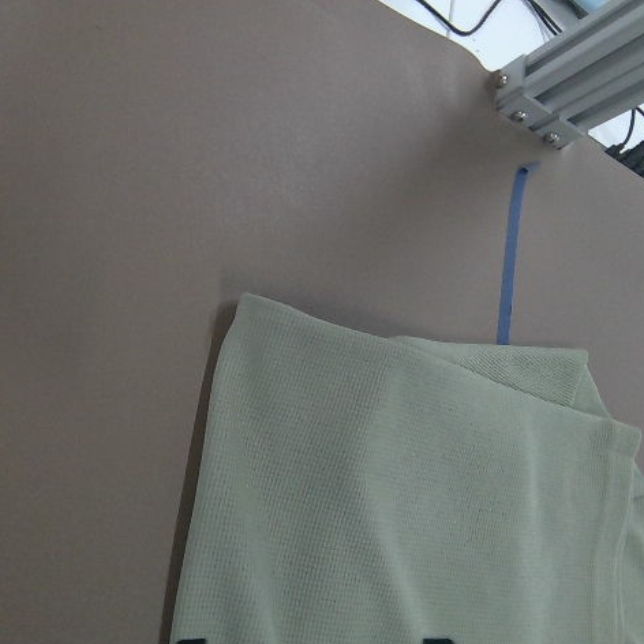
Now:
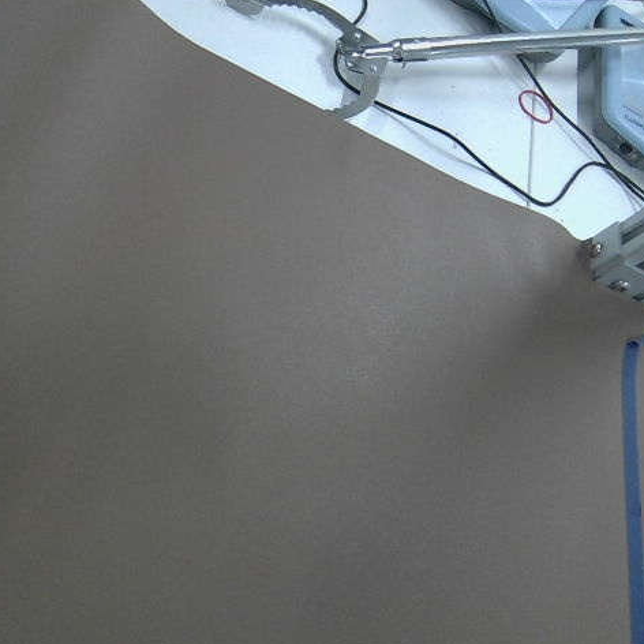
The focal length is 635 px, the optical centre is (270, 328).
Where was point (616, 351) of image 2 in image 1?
[508, 176]
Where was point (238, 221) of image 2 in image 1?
[173, 36]
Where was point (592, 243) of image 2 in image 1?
[499, 75]
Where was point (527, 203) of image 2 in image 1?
[447, 32]
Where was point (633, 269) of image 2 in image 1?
[531, 101]
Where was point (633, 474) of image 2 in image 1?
[509, 281]
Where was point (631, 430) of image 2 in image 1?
[511, 245]
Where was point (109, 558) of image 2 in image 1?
[76, 341]
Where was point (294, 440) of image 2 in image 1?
[229, 246]
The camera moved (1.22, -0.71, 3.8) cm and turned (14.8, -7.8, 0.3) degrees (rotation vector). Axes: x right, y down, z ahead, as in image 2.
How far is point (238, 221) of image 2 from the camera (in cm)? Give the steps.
Match in image 1: (173, 36)
Lens distortion: small
With the camera's turn undone = (173, 36) rotated by (-14.8, 7.8, -0.3) degrees = (264, 220)
Parallax in x = 264 - 238 = 26 px
Pixels from centre = 264 - 270 = -6 px
Depth = (focal length · move right - pixels from centre · move ahead) / parallax = (635 · 1.22 - (-6) · 3.8) / 26 = (774.7 - (-22.8)) / 26 = 797.5 / 26 = 30.7 cm
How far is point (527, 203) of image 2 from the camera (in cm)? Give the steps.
Match in image 1: (447, 32)
Lens distortion: small
With the camera's turn undone = (447, 32) rotated by (-14.8, 7.8, -0.3) degrees = (525, 204)
Parallax in x = 525 - 527 = -2 px, too small to triangulate
Estimated depth ≈ 57.5 cm
